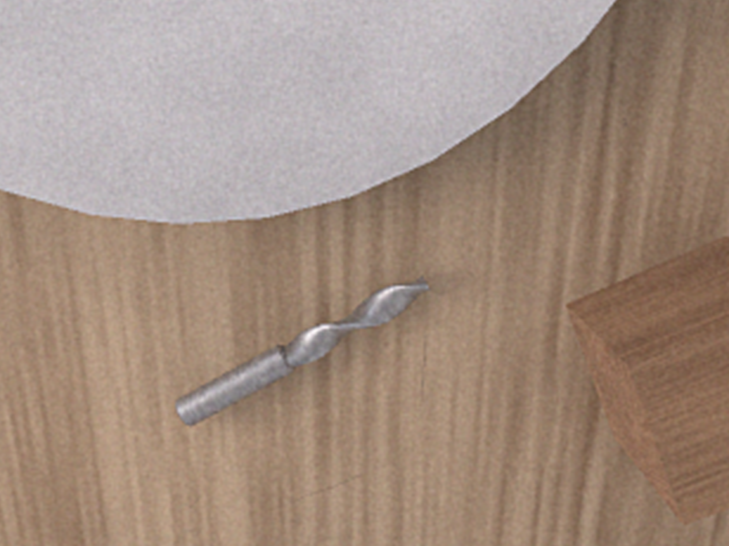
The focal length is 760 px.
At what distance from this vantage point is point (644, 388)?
150 mm

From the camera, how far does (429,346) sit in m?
0.19

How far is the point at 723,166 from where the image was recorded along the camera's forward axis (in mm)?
180

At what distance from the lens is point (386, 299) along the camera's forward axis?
178 millimetres

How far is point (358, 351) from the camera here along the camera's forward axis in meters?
0.19

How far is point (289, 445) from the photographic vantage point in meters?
0.19
